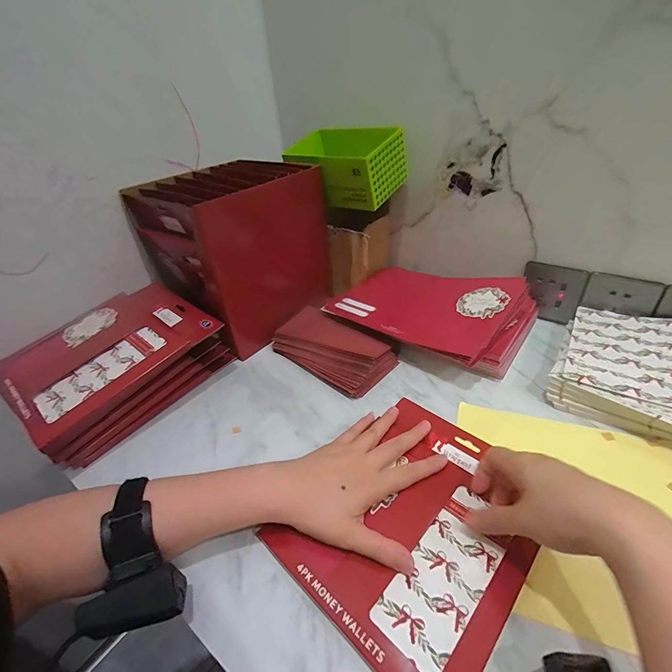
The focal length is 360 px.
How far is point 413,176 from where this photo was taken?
2.018ft

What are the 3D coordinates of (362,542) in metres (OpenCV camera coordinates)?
(0.022, 0.174, 0.301)

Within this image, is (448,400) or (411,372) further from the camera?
(411,372)

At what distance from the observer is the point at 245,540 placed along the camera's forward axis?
0.339 metres

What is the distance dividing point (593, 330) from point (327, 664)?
0.491 metres

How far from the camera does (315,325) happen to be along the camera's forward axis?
0.584 m

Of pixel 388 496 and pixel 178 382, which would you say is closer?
pixel 388 496

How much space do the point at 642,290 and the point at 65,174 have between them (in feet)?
2.629

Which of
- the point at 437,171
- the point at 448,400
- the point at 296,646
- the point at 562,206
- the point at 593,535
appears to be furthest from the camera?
the point at 437,171

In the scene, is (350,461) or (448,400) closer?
(350,461)

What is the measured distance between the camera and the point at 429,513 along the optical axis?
1.093 feet

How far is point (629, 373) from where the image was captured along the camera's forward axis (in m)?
0.415

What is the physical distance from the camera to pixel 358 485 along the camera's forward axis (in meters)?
0.342

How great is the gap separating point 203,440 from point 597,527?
1.279ft

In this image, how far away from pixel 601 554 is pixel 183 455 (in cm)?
39.7

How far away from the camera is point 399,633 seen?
26.5cm

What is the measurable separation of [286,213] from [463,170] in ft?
0.934

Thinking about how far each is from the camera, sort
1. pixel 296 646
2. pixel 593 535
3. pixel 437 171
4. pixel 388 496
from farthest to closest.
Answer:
pixel 437 171 > pixel 388 496 > pixel 296 646 > pixel 593 535

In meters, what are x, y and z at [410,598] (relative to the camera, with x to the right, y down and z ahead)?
(0.058, 0.207, 0.281)

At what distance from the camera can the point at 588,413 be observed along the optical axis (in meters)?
0.419

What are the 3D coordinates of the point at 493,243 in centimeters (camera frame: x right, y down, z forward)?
(25.4, -15.0, 57.8)

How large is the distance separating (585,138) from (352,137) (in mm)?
350

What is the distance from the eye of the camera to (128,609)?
26.5 cm
